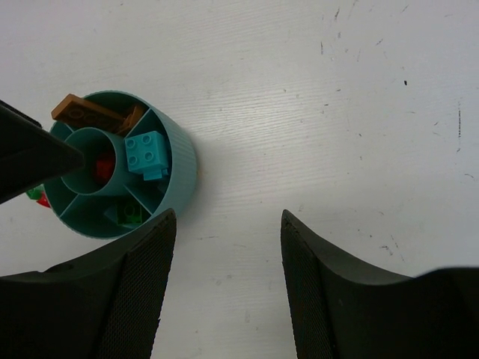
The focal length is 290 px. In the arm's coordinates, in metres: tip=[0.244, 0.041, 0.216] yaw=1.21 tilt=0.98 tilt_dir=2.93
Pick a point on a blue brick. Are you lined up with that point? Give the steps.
Blue brick: pixel (147, 149)
Going straight down, the gripper lands at: (269, 210)
Offset right in the image ≈ -0.099 m
Offset up in the image ≈ 0.056 m
Image right, in the arm's axes = (cos(yaw), sin(yaw)) = (cos(1.21), sin(1.21)) = (0.353, 0.936)
Image up, in the arm's axes = (-sin(yaw), cos(yaw)) = (-0.936, 0.353)
Move = offset right × image right + offset up × image up = -0.099 × (0.353, 0.936) + 0.056 × (-0.936, 0.353) = (-0.087, -0.073) m
Goal = tip + move = (0.244, 0.041) + (-0.087, -0.073) = (0.157, -0.032) m
Length of the move = √((-0.087)² + (-0.073)²) = 0.114 m
Lined up (within 0.02 m)? 0.114 ≥ 0.02, so no
